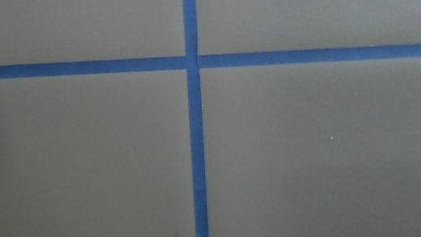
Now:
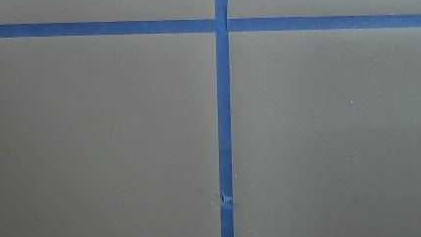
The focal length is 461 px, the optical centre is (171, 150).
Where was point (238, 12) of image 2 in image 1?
[209, 48]
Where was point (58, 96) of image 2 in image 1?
[26, 139]
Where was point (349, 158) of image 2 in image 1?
[330, 196]
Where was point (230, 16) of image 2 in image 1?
[200, 52]
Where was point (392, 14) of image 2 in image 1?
[371, 45]
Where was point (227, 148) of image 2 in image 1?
[202, 188]
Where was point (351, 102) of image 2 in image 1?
[330, 138]
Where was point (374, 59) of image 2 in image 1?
[354, 93]
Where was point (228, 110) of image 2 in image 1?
[202, 149]
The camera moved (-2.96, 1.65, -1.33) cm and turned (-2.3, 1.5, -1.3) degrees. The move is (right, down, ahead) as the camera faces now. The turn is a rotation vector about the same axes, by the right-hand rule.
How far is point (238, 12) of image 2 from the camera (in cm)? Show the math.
Same point in image 1: (209, 48)
Lens distortion: small
With the camera's turn undone = (209, 48) rotated by (2.3, -1.5, 1.3) degrees = (200, 29)
Disparity in x = 200 - 238 = -38 px
Pixels from centre = 200 - 171 = 29 px
Depth = (focal length * move right - pixels from centre * move ahead) / disparity = (461 * (-2.96) - 29 * (-1.33)) / (-38) = (-1364.56 - (-38.57)) / (-38) = -1325.99 / (-38) = 34.9 cm
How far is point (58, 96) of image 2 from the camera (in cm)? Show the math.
Same point in image 1: (26, 139)
Lens distortion: small
With the camera's turn undone = (26, 139) rotated by (2.3, -1.5, 1.3) degrees = (13, 117)
Disparity in x = 13 - 58 = -45 px
Pixels from centre = 13 - 171 = -158 px
Depth = (focal length * move right - pixels from centre * move ahead) / disparity = (461 * (-2.96) - (-158) * (-1.33)) / (-45) = (-1364.56 - 210.14) / (-45) = -1574.7 / (-45) = 35.0 cm
